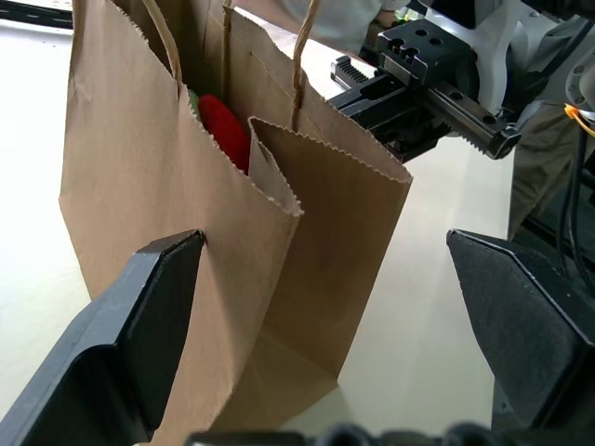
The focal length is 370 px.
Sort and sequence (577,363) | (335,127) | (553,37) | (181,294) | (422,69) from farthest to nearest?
(553,37) → (422,69) → (335,127) → (181,294) → (577,363)

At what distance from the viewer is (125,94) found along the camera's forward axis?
0.151m

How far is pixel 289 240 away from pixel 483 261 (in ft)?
0.155

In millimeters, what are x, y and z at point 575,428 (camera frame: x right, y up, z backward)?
(48, -36, -63)

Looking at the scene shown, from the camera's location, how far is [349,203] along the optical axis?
0.104 metres

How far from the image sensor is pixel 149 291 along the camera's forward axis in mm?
68

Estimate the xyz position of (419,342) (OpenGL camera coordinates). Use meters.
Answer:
(0.072, -0.071, -0.215)

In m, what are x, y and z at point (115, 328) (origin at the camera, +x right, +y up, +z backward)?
(-0.030, -0.018, -0.060)

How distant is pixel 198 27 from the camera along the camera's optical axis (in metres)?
0.153

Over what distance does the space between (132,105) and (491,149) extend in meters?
0.146

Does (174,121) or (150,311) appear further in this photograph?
(174,121)

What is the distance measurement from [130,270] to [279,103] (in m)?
0.075

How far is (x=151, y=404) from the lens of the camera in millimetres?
69

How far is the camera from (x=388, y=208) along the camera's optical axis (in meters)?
0.105

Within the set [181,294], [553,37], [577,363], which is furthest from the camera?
[553,37]

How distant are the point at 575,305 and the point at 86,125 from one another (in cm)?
22.2

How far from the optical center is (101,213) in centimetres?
18.3

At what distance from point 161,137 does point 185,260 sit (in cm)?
6.1

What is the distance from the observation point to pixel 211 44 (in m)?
0.148

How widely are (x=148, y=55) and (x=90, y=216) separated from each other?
0.331ft

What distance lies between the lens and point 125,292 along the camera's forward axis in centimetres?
6.7

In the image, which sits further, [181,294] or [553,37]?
[553,37]

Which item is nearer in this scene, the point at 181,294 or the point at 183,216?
the point at 181,294
